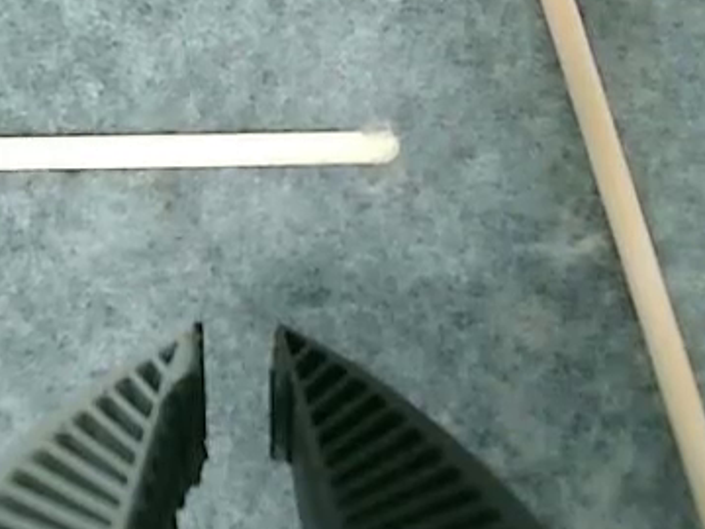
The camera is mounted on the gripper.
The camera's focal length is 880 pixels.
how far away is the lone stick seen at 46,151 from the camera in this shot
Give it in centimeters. 18 centimeters
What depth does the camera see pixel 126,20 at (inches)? 7 inches
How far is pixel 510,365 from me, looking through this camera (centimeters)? 19 centimeters
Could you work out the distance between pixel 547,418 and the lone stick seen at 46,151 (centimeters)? 12 centimeters
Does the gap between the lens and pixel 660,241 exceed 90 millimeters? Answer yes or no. yes
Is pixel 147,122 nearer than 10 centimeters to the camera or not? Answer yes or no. no
